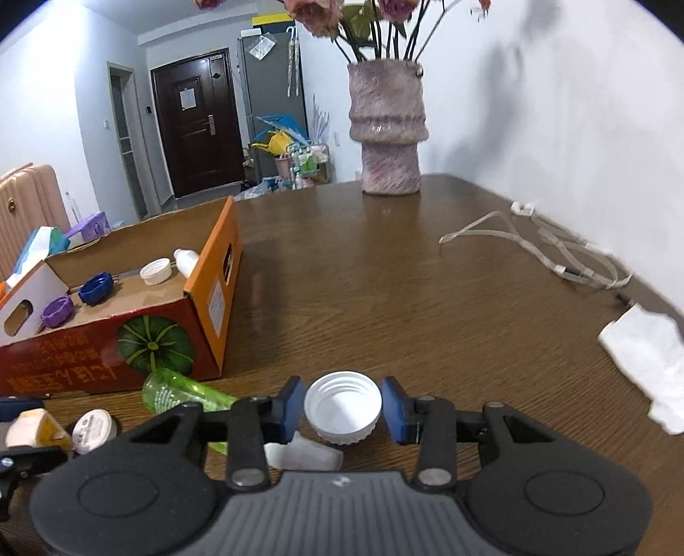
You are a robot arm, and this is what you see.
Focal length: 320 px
Which of the two, pixel column 151, row 155 or pixel column 216, row 172, is further from the camera?

Pixel column 216, row 172

What's the depth to pixel column 334, row 232? No need to be exact.

40 cm

Find the depth of pixel column 233, row 245. No need to be exact.

31 cm

Find the depth of pixel column 171, row 161. No need to be exact.

382 cm

How far is pixel column 514, row 140 from me, looking through this camera? No need to be exact.

44 cm

Guess how far pixel column 110, row 302 is from the lens. No need to be exact.

31 cm

